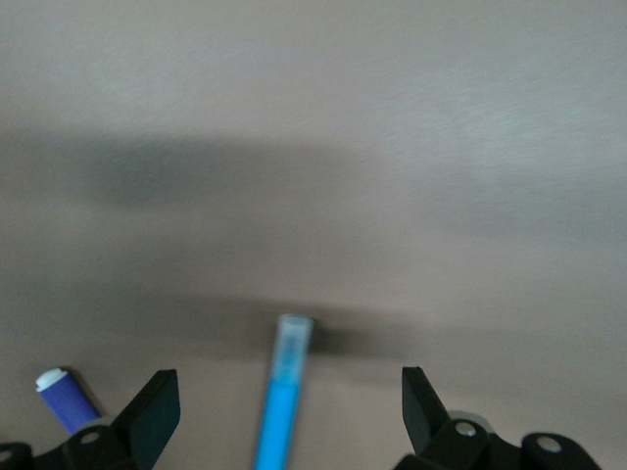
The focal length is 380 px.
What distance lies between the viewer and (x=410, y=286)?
0.191 m

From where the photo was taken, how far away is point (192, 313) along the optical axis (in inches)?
7.98

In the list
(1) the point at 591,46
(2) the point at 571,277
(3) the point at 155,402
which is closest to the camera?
(3) the point at 155,402

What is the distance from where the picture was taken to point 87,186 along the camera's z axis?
191 mm

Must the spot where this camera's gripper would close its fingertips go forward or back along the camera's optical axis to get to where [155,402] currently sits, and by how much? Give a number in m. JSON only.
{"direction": "back", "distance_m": 0.037}

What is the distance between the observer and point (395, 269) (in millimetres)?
190

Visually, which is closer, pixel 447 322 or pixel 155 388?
pixel 155 388

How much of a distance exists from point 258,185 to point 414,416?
120 millimetres

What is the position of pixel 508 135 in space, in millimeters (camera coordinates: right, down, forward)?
(89, -46, 173)

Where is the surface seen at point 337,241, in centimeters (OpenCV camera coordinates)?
(1.1, 0.2, 18.9)

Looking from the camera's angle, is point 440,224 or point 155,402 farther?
point 440,224

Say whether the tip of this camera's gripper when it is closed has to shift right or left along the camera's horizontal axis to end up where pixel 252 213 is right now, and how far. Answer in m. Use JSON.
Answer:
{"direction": "left", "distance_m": 0.021}

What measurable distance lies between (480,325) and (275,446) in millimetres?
128

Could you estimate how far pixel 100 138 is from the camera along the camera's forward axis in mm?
185

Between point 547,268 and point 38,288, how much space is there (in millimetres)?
266

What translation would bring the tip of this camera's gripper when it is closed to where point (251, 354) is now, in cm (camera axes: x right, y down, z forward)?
(-2.4, 0.5, 4.2)

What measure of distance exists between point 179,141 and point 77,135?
52 mm

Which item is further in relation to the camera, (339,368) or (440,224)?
(339,368)

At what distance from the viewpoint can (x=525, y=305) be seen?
19.0cm

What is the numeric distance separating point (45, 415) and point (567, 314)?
0.297 meters

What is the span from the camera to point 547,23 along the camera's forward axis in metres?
0.162

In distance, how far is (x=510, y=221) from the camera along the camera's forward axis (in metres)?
0.181

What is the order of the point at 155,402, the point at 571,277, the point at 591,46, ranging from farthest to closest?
the point at 571,277
the point at 591,46
the point at 155,402

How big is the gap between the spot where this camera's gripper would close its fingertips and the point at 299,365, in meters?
0.038

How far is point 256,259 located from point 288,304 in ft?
0.094

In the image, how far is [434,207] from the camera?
18.2 cm

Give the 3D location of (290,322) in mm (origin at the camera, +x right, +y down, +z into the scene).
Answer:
(-13, 45, 198)
